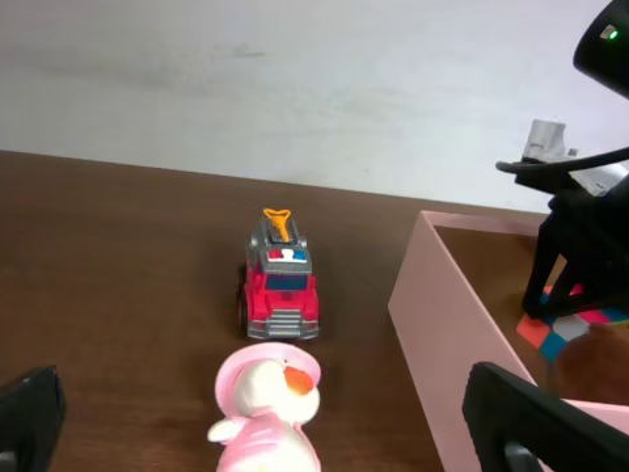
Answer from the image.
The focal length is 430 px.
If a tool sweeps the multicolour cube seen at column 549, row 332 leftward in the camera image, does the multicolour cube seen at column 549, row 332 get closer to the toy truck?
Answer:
yes
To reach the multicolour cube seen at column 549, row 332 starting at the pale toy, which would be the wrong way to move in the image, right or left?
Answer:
left
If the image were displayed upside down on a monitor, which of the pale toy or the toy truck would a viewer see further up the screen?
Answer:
the pale toy
